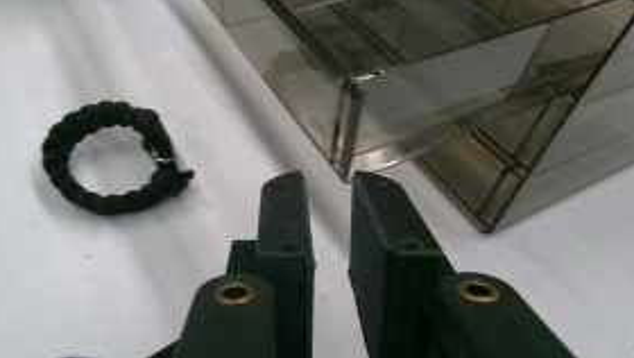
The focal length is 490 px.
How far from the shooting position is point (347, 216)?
20.4 centimetres

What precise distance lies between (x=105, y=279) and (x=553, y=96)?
16.2cm

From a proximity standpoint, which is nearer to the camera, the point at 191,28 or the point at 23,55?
the point at 23,55

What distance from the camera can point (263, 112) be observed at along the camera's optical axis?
0.241 metres

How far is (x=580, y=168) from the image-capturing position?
208mm

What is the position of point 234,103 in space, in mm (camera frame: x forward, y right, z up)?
(243, -41, 38)

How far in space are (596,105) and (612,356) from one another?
0.088 metres

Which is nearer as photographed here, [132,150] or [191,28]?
[132,150]

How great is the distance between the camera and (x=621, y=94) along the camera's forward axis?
0.170m

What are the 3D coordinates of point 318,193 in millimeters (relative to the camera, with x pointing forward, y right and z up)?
(210, 0, -6)

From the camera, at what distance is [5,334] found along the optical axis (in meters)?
0.151

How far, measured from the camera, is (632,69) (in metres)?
0.159

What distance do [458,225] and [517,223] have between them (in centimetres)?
2.7

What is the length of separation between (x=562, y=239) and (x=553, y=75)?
8.4cm

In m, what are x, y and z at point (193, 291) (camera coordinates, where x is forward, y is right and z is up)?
(0.171, -0.044, -0.040)

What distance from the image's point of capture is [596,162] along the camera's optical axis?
0.212 metres

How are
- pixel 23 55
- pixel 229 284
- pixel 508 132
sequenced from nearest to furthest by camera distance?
pixel 229 284
pixel 508 132
pixel 23 55

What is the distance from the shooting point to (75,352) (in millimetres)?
151

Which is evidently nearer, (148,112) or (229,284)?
(229,284)

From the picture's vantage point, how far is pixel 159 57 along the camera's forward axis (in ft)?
0.853

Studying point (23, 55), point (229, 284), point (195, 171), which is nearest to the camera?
point (229, 284)

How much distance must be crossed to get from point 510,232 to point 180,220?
0.136 meters

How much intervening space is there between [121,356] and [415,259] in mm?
118
